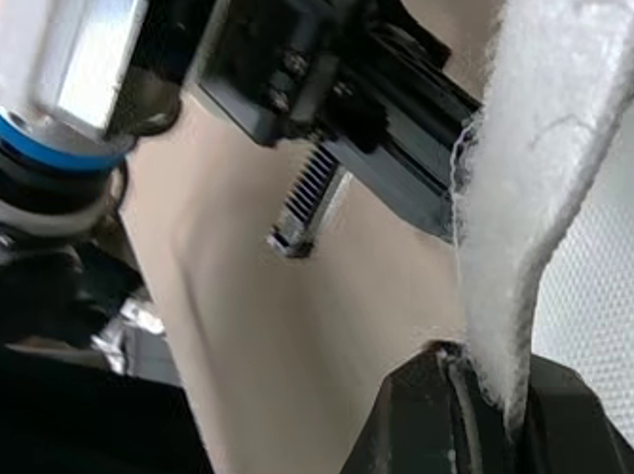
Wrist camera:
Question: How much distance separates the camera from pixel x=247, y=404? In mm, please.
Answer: 308 mm from the camera.

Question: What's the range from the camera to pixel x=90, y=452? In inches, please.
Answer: About 34.4 in from the camera.

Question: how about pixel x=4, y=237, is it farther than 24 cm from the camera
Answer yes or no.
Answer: yes

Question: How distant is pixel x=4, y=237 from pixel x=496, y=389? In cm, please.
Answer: Roughly 28.9 cm.

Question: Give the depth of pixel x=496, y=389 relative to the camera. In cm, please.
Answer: About 7.1 cm from the camera.

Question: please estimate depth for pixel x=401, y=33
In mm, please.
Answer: It's about 196 mm away.

